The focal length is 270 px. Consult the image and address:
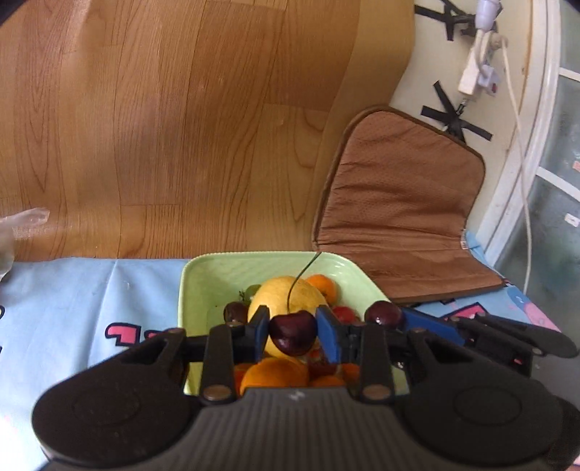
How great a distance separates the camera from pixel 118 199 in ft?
0.974

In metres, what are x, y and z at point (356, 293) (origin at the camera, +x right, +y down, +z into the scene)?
(0.060, 0.044, 0.265)

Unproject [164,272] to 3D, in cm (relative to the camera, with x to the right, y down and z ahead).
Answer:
(-15.3, 2.7, 28.5)

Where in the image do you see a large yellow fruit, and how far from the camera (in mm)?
(283,295), 197 mm

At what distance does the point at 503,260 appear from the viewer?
0.536 meters

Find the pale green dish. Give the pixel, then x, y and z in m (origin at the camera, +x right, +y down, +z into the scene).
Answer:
(203, 290), at (-0.085, 0.037, 0.233)

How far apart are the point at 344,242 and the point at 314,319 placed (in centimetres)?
28.3

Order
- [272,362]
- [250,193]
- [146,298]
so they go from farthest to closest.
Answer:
[250,193] > [146,298] > [272,362]

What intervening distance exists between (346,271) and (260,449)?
0.818ft

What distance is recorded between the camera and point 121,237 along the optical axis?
12.19 inches

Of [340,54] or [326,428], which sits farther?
[340,54]

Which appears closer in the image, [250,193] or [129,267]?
[129,267]

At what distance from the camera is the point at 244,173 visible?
0.341 metres

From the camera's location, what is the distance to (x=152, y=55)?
206 mm

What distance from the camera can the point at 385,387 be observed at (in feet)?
0.200

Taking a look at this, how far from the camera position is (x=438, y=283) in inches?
14.11

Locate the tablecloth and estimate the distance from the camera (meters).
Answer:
[91,290], 0.226 meters

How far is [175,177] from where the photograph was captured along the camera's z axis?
0.312m

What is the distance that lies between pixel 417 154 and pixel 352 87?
15.6cm

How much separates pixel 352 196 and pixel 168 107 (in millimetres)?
280
